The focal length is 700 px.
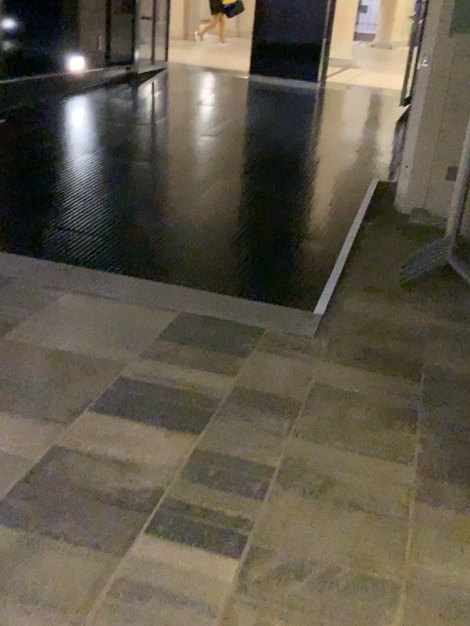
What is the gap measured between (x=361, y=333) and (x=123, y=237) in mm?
1653

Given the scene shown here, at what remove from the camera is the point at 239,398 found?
111 inches

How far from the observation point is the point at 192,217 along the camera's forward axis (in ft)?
15.3

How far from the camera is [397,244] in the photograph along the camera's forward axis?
4672 millimetres

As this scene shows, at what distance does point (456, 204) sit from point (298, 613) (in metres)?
2.95

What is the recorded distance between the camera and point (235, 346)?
323 centimetres

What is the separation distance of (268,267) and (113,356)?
137 cm

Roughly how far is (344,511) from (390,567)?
25 cm

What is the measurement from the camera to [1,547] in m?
2.01

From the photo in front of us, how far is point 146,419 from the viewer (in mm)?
2638

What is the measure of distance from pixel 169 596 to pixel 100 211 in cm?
312

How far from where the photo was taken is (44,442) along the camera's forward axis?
8.07 ft

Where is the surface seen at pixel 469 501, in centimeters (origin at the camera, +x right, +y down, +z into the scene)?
(78, 62, 235)

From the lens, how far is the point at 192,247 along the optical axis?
427cm

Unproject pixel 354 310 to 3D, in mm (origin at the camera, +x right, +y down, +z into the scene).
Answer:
(631, -15, 3697)

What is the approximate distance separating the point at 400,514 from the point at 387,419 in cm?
56

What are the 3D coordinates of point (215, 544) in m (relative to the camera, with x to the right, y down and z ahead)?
(-0.05, 0.67, 2.09)

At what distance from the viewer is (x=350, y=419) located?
2.75 metres
